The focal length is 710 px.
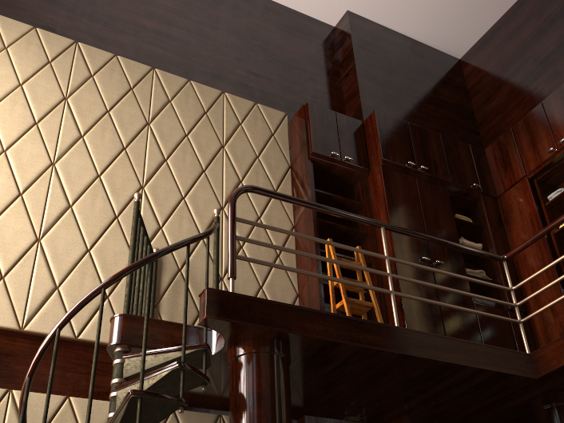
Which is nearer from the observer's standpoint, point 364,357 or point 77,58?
point 364,357

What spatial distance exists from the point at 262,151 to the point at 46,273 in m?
2.09

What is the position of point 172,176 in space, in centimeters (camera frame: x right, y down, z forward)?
(-78, -25, 514)

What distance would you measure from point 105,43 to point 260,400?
130 inches

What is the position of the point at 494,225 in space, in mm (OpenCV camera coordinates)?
(1809, 119, 5945)

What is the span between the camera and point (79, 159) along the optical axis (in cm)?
482

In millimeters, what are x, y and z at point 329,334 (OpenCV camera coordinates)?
(249, 643, 3714)

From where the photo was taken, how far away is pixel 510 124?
22.0ft

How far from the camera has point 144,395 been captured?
10.2 ft

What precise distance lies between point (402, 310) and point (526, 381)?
3.18ft

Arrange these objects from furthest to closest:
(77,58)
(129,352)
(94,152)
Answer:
1. (77,58)
2. (94,152)
3. (129,352)

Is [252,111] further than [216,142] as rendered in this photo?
Yes

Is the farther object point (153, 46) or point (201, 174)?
point (153, 46)

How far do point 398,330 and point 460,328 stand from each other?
52.5 inches

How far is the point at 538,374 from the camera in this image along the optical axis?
14.1ft

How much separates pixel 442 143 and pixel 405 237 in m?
1.25

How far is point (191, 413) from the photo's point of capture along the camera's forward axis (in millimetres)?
4262

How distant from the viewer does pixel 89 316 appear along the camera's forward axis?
4.27m

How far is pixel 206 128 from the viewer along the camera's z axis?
18.2ft

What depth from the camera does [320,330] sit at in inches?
146

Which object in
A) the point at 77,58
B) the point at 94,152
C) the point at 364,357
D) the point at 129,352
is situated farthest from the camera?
the point at 77,58

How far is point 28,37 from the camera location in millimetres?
5158

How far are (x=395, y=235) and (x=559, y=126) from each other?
172 cm
